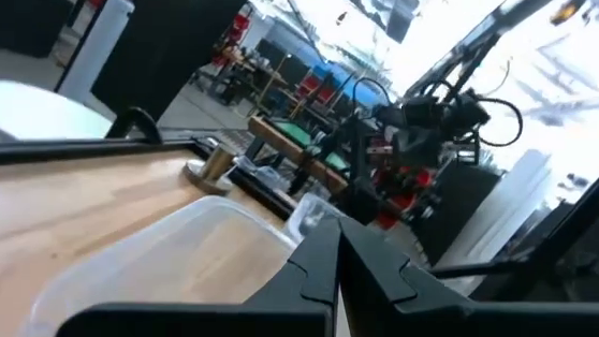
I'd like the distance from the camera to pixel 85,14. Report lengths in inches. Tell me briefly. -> The range from the camera to pixel 85,14 is 165.5 inches.
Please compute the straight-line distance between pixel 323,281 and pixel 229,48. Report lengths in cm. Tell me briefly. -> The real-world distance between pixel 323,281 and pixel 229,48 is approximately 613.2 centimetres.
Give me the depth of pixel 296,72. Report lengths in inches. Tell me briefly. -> Measured from the camera, pixel 296,72 is 217.7 inches away.
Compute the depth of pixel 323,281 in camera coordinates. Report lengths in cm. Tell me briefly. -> Seen from the camera, pixel 323,281 lies at a depth of 6.5 centimetres.
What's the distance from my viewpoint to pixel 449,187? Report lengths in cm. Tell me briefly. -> The camera sees pixel 449,187 at a depth of 488.7 centimetres.
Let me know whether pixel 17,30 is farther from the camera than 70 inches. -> Yes.
